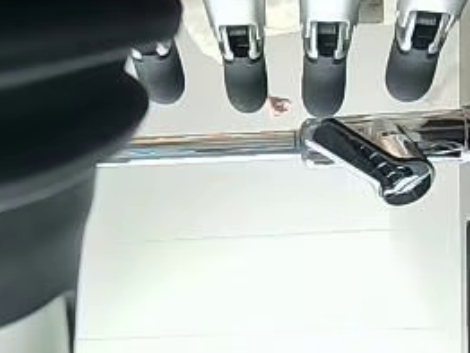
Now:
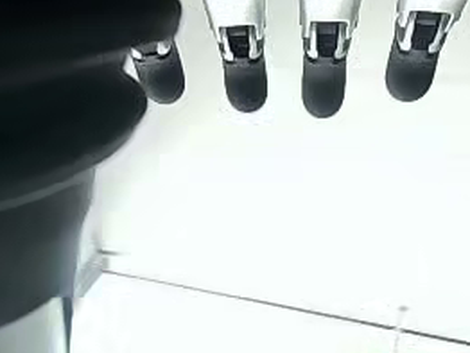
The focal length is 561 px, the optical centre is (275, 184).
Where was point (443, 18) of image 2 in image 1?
on the gripper
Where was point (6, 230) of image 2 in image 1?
on the gripper
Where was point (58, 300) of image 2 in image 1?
on the gripper
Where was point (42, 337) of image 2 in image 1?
on the gripper
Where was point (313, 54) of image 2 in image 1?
on the gripper
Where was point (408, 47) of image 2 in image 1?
on the gripper
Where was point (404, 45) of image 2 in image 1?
on the gripper
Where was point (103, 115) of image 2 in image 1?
on the gripper
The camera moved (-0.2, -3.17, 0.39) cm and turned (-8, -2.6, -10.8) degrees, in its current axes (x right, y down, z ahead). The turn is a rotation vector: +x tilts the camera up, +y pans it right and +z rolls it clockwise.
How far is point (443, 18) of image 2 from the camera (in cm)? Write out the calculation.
Same point in image 1: it moves with the camera, so can't triangulate
Depth ≈ 16.1 cm
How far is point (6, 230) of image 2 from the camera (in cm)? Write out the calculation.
Same point in image 1: it moves with the camera, so can't triangulate
Depth ≈ 5.4 cm
